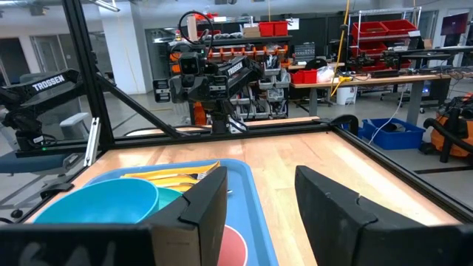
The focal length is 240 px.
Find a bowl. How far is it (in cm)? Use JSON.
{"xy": [119, 200], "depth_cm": 37.4}
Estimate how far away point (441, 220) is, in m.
0.358
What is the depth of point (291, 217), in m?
0.390
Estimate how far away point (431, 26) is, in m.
4.502
